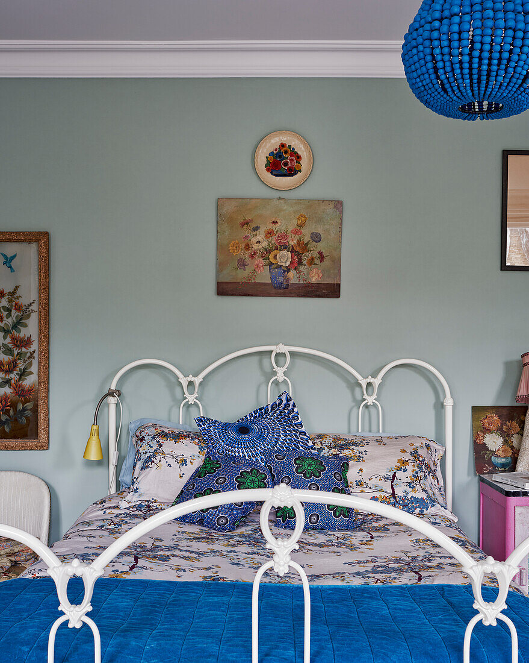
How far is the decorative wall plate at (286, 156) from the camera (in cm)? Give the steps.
Endpoints: (283, 130), (283, 190)
True size ~ 28.6 cm
Size in the image = 190 - 130 = 60 px
Focal length ~ 570 px
Distance = focal length * true size / size in the image = 570 * 28.6 / 60 = 271.7 cm
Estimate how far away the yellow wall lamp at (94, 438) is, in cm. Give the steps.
Endpoints: (110, 388), (90, 459)
True size ~ 32.3 cm
Size in the image = sqrt((110 - 90)**2 + (459 - 388)**2) = 74 px
Distance = focal length * true size / size in the image = 570 * 32.3 / 74 = 248.8 cm
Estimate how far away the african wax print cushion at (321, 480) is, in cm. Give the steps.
Endpoints: (276, 520), (362, 520)
True size ~ 32.0 cm
Size in the image = 362 - 276 = 86 px
Distance = focal length * true size / size in the image = 570 * 32.0 / 86 = 212.1 cm
